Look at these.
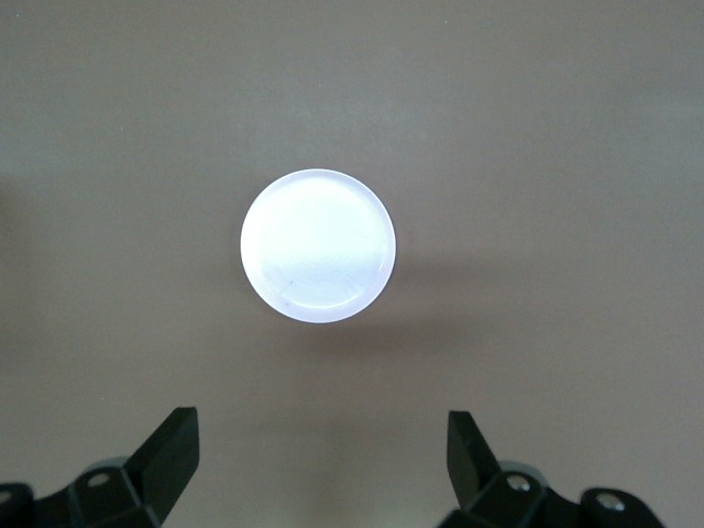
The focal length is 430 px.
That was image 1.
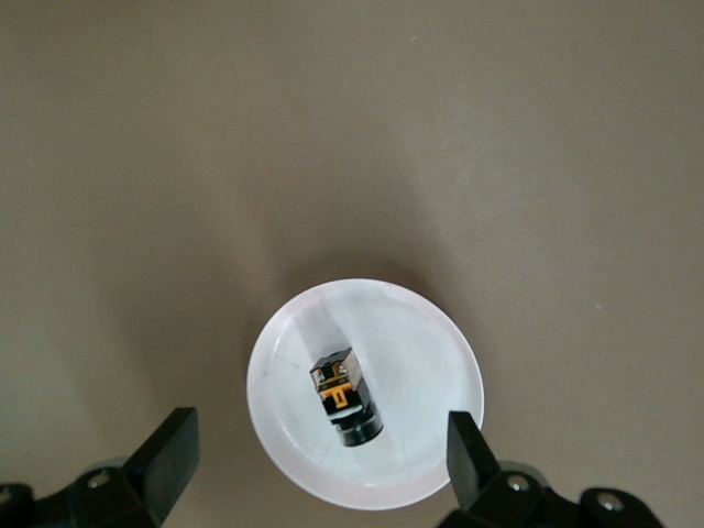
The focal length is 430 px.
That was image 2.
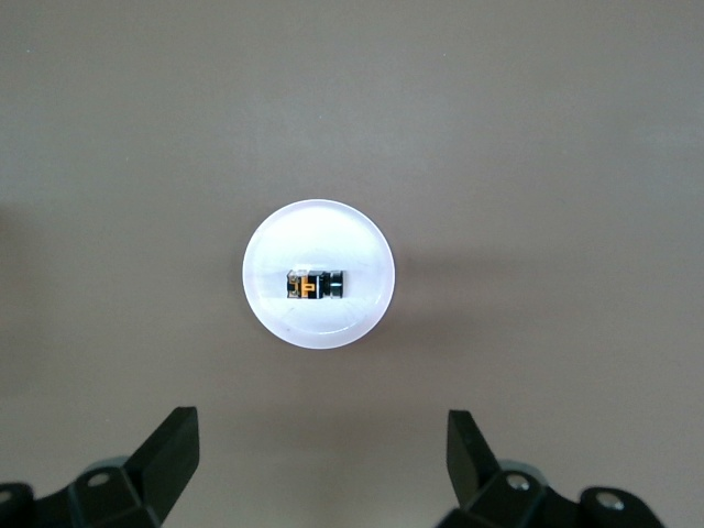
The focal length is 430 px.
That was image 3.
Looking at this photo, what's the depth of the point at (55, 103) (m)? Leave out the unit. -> 0.506
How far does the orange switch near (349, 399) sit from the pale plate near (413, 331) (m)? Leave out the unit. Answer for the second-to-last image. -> 0.069
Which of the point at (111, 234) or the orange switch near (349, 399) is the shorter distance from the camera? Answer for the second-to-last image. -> orange switch near (349, 399)
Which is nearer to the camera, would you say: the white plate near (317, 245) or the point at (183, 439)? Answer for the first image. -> point at (183, 439)
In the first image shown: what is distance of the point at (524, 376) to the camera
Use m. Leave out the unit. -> 0.547
